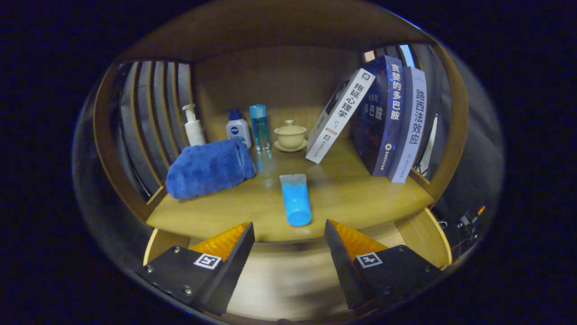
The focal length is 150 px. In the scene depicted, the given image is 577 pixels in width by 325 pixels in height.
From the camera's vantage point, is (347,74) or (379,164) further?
(347,74)

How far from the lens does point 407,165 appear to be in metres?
0.211

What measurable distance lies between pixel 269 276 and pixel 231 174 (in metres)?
0.226

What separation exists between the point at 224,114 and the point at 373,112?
402mm

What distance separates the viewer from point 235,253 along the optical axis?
8.3cm

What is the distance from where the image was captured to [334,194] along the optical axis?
9.11 inches

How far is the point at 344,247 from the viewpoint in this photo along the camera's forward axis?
0.296ft

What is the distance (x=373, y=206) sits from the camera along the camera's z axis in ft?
0.643

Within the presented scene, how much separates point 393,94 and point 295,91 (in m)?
0.281

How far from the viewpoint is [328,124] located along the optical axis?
0.268 m

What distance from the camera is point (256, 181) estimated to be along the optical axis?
10.72 inches

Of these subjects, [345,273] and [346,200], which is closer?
[345,273]

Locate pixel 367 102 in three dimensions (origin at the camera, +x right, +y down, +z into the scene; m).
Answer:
(0.168, -0.170, 0.267)

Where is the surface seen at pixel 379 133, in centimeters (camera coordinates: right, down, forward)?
(16.0, -7.3, 22.9)

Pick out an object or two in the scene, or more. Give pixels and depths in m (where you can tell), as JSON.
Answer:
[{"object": "blue tube", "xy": [296, 198], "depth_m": 0.181}, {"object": "wooden countertop", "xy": [360, 198], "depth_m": 0.215}, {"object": "clear blue bottle", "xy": [260, 128]}, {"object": "saucer", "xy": [294, 150], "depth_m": 0.369}, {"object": "blue cap", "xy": [235, 113], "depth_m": 0.348}, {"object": "white pump bottle", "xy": [194, 127], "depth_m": 0.313}]

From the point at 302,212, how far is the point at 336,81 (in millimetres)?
427

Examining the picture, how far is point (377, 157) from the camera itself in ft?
0.803

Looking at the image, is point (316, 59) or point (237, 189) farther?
point (316, 59)
